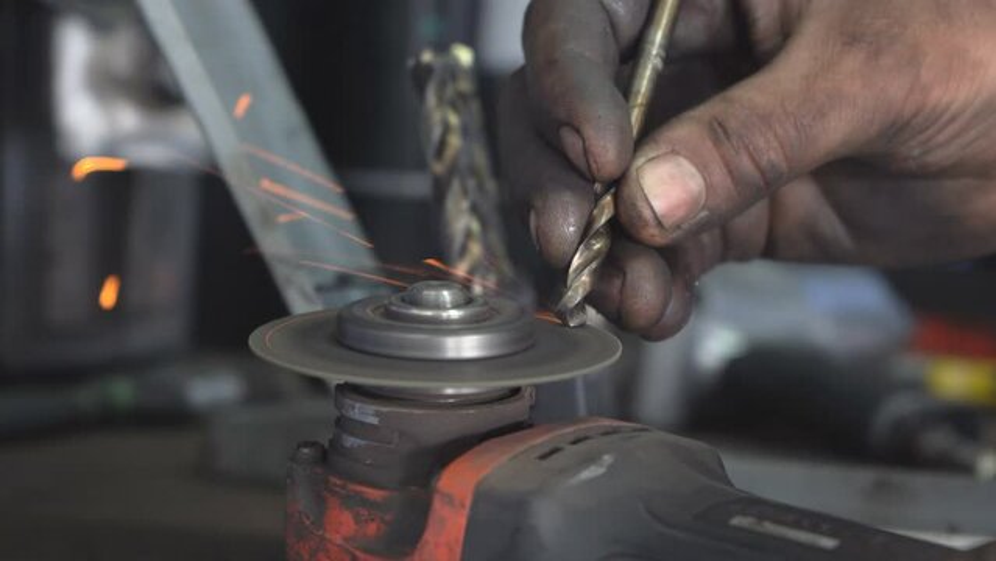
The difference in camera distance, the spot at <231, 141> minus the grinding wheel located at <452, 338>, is 143 mm.
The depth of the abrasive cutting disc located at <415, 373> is 505 mm.
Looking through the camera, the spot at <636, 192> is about 584 mm away.
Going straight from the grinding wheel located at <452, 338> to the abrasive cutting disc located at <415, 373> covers 15 mm.
